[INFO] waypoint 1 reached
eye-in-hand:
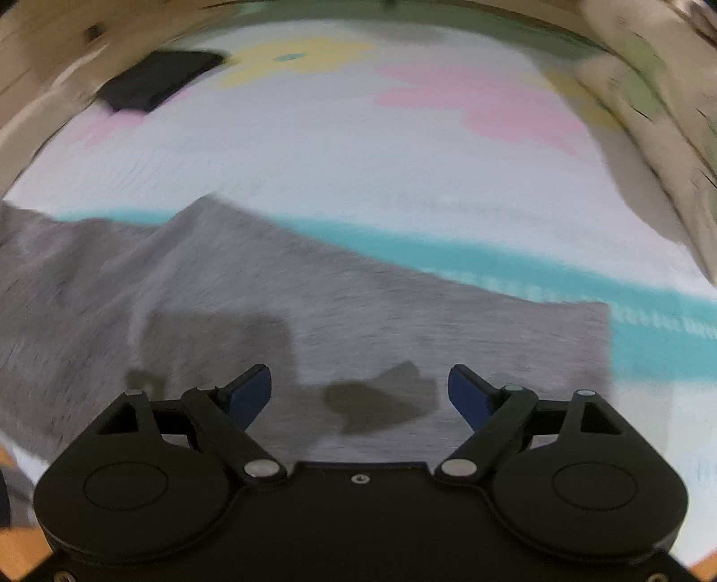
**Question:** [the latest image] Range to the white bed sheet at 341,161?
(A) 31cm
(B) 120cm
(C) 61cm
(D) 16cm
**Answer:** A

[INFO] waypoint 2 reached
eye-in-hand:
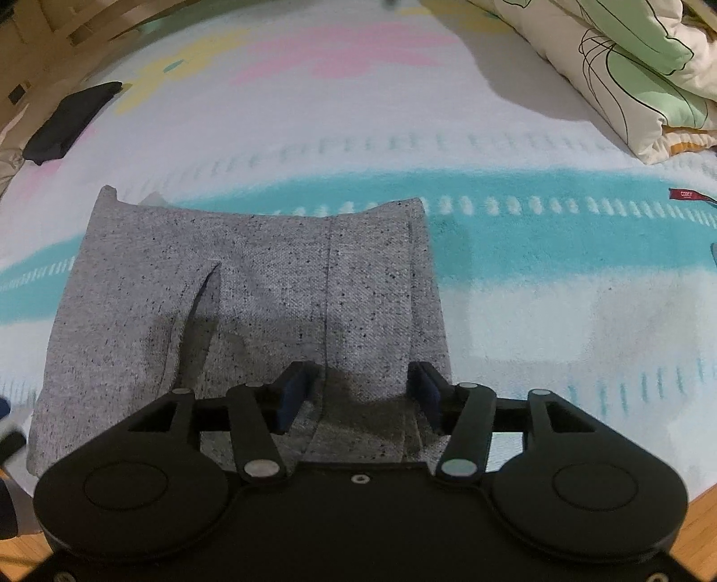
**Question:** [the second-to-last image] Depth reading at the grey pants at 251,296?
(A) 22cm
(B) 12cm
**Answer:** A

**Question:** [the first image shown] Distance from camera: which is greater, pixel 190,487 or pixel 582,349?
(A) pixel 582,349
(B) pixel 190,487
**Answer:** A

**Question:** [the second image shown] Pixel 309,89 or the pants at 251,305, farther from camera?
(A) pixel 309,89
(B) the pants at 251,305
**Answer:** A

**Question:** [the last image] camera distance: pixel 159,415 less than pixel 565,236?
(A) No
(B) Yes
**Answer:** B

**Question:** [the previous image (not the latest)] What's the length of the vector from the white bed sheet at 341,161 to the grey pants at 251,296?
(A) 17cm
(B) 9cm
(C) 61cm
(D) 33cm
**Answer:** A

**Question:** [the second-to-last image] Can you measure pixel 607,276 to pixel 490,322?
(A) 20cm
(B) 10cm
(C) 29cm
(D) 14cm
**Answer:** D

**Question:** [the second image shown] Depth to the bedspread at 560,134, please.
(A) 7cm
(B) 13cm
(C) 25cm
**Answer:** C

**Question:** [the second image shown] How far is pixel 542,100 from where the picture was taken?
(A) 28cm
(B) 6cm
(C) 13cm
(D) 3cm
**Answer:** A

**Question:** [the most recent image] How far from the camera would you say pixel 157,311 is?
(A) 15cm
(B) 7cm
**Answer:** A

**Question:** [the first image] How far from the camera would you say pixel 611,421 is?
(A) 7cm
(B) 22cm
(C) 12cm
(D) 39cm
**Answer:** A

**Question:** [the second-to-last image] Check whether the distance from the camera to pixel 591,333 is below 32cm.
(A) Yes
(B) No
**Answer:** A

